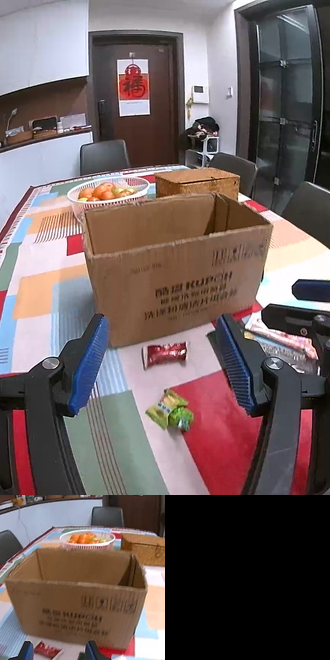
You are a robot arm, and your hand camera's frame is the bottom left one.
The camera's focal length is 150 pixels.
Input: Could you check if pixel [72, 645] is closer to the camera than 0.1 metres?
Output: No
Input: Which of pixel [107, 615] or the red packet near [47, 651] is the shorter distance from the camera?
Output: Pixel [107, 615]
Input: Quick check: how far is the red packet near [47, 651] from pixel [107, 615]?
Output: Roughly 0.137 metres
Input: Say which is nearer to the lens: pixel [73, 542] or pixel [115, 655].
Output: Pixel [115, 655]
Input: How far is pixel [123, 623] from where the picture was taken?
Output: Roughly 0.223 metres
